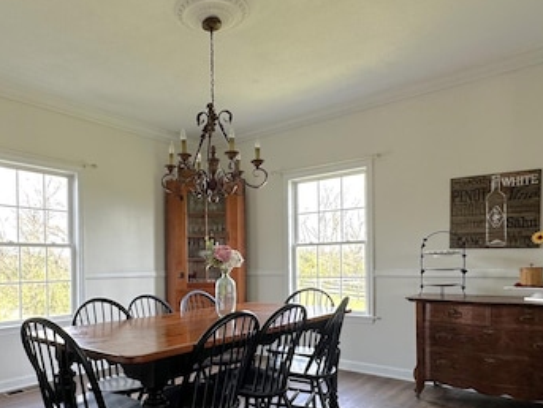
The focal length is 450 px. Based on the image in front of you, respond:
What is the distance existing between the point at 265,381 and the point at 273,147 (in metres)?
3.32

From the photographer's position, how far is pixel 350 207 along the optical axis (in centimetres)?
496

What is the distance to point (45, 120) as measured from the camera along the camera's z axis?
4.22m

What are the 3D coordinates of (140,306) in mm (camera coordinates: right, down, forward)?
(-1436, 1115, 4631)

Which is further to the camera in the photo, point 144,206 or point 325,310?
point 144,206

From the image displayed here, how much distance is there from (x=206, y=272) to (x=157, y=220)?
2.83 ft

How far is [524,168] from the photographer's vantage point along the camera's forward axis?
13.4ft

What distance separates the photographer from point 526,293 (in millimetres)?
3936

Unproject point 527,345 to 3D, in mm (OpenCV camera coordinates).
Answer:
(1807, 1047, 3457)

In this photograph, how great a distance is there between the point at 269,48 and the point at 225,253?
63.6 inches

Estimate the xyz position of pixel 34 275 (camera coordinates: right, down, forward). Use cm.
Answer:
(-229, 69, 398)

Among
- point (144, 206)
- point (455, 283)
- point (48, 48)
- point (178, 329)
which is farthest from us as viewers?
point (144, 206)

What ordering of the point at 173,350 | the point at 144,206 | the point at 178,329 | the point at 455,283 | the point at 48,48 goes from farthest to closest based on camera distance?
the point at 144,206, the point at 455,283, the point at 48,48, the point at 178,329, the point at 173,350

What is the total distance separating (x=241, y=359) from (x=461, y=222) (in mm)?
2742

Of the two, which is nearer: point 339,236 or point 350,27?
point 350,27

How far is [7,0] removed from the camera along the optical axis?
2.74 metres

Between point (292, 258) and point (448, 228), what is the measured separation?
5.40 ft

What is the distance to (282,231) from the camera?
5.29 m

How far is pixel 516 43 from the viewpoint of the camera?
3.92m

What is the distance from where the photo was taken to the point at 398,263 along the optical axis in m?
4.56

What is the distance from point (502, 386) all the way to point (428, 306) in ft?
2.52

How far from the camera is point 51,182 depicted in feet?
14.1

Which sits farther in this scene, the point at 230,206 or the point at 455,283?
the point at 230,206
